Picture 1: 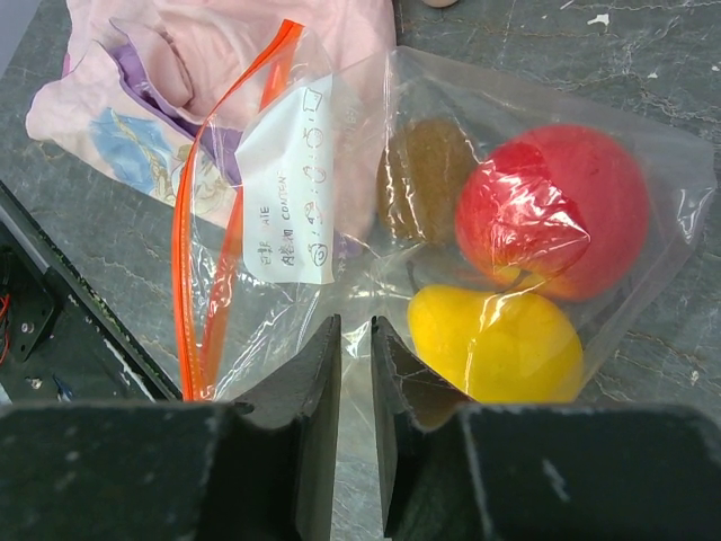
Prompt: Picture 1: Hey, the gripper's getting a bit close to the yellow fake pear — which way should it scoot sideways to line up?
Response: right

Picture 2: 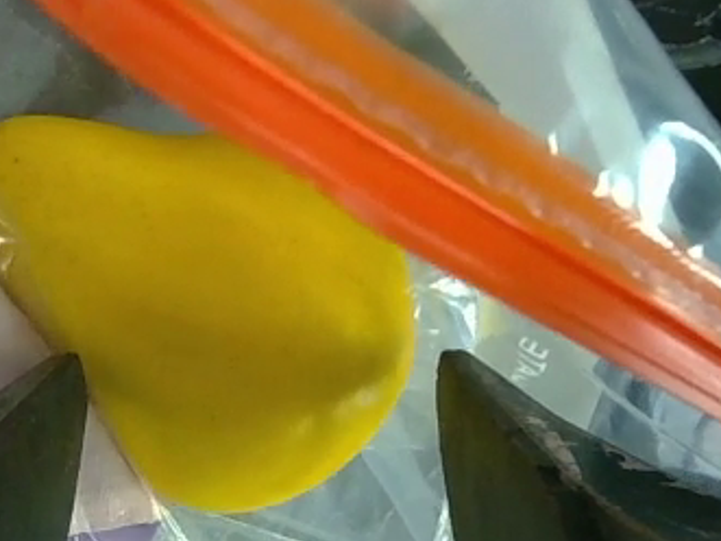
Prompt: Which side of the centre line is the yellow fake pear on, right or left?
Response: left

